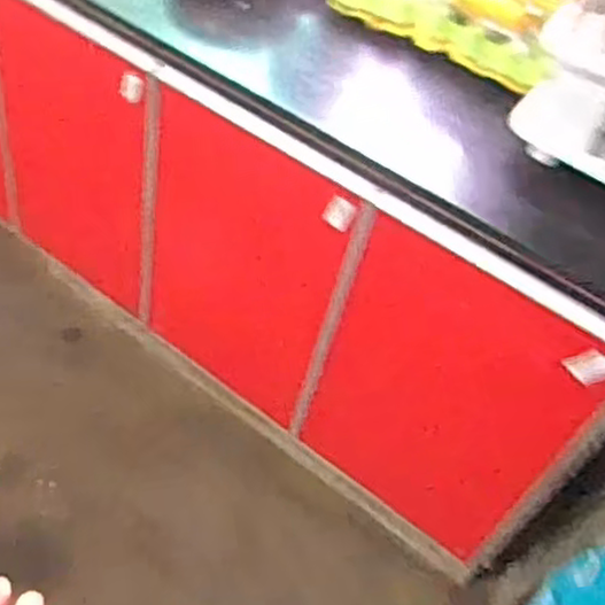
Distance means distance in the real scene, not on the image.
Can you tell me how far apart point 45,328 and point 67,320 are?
0.046 metres

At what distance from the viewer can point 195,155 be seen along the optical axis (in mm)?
1466

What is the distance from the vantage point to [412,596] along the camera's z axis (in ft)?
4.576

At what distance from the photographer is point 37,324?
1.570 m

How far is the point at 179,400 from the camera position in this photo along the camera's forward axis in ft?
4.983

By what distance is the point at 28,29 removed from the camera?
4.517 feet

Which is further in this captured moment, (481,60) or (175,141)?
(175,141)

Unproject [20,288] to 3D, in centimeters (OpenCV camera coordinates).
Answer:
(-57.8, -2.9, 161.4)

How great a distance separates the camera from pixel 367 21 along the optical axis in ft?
3.498

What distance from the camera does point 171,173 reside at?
4.879ft

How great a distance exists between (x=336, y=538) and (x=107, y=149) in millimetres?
833

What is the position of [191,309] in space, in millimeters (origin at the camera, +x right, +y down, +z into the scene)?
(-218, 12, 1565)

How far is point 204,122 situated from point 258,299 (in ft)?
1.137

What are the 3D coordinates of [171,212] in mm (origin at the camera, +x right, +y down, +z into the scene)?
(-250, -171, 1518)

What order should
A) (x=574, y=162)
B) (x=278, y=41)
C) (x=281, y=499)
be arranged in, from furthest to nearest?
(x=281, y=499), (x=278, y=41), (x=574, y=162)

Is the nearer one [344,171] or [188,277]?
[344,171]

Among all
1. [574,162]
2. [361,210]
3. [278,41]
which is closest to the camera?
[574,162]

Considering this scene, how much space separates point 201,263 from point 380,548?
0.592 metres

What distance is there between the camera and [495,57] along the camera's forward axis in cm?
103.0

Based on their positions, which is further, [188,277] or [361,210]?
[188,277]

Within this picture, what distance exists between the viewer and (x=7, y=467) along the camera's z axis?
140.5cm

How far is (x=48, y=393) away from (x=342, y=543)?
59.9 cm

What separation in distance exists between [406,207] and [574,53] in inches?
9.41
